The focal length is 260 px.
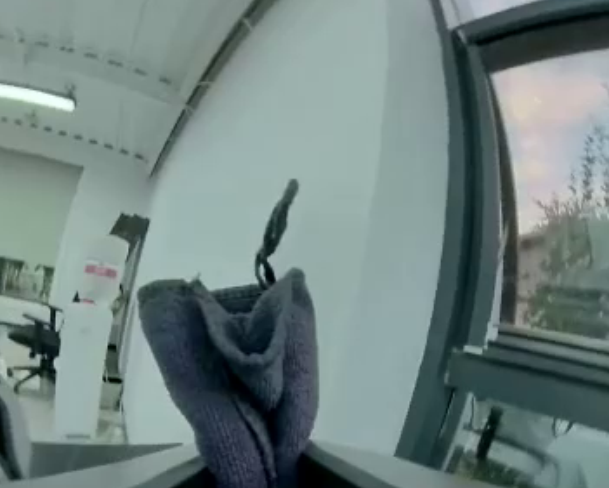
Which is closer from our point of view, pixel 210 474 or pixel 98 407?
pixel 210 474

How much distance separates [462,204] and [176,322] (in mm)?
538

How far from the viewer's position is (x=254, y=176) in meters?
0.67

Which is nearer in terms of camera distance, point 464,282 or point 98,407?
point 464,282

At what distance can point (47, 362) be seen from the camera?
1.40 metres

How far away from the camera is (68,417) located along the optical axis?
96.1cm

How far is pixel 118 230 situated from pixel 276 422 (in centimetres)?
292.5

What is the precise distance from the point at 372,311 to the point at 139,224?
9.327 feet

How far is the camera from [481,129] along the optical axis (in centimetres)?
54.0

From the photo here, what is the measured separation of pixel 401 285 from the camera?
37.0 cm

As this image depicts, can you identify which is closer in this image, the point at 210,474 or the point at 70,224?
the point at 210,474

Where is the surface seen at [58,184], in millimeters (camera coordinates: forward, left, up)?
(2844, 3361, 1052)

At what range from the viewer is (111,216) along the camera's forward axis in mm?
3213

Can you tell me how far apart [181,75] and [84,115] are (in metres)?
1.56

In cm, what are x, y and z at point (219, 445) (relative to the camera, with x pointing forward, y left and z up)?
(6.4, 2.6, -6.3)

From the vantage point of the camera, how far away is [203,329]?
0.275ft

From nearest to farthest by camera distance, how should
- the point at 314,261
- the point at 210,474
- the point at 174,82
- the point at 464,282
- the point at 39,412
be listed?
the point at 210,474 < the point at 314,261 < the point at 464,282 < the point at 39,412 < the point at 174,82

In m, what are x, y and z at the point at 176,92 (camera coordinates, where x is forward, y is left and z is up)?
(2.250, 1.140, 1.479)

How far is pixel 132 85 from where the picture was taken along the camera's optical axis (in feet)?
6.57

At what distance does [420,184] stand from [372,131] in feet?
0.39

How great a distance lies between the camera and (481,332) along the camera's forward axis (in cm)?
40.7

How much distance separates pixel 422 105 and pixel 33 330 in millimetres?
2553

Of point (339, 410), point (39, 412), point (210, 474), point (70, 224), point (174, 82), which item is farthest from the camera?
point (70, 224)
